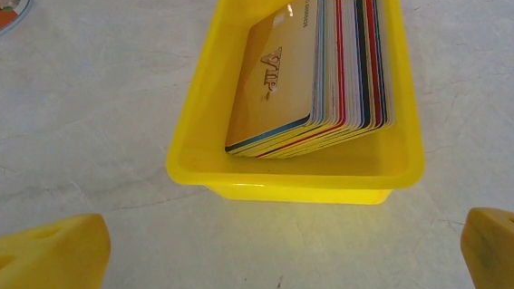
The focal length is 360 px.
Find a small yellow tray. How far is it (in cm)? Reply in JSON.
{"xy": [198, 150], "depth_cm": 15.1}
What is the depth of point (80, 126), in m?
0.208
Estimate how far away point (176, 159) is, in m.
0.135
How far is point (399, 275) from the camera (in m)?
0.136
